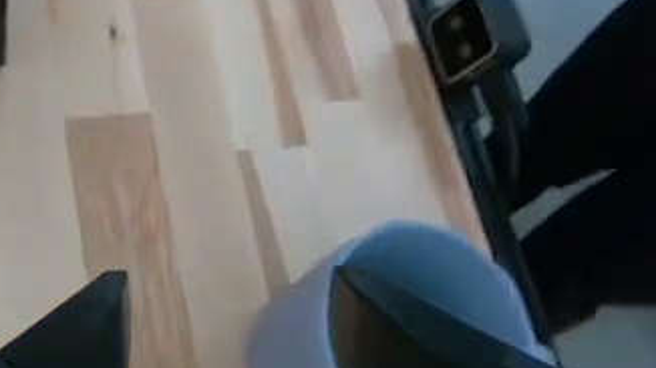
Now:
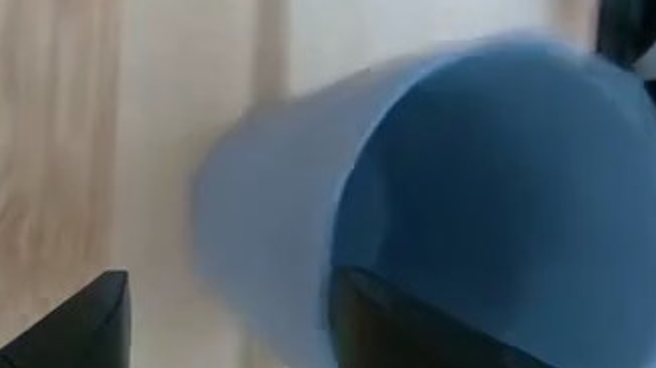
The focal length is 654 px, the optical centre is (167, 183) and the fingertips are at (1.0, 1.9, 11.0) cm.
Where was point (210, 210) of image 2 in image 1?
[263, 367]
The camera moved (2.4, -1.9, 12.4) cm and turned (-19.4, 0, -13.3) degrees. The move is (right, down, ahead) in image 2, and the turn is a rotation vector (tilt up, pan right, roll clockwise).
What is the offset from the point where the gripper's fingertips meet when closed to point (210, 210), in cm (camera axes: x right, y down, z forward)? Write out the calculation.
In image 1: (263, 367)
Lens distortion: small
Corrected for the turn = (263, 367) rotated by (19.4, 0, 13.3) degrees = (241, 159)
Shift in y = 159 − 210 = -51 px
Pixels from centre = 159 − 183 = -24 px
Depth = (focal length × move down − pixels from centre × move ahead) / shift = (654 × (-1.9) − (-24) × 12.4) / (-51) = (-1242.6 − (-297.6)) / (-51) = -945 / (-51) = 18.5 cm
Right of the camera = (x − centre x) × depth / focal length = (210 − 167) × 18.5 / 654 = 1.2 cm
Down from the camera = (y − centre y) × depth / focal length = (210 − 183) × 18.5 / 654 = 0.8 cm
From the fingertips = (right, down, depth) − fingertips = (1.2, 0.8, 18.5) − (1.0, 1.9, 11.0) = (0.2, -1.1, 7.5) cm
Between the fingers? no
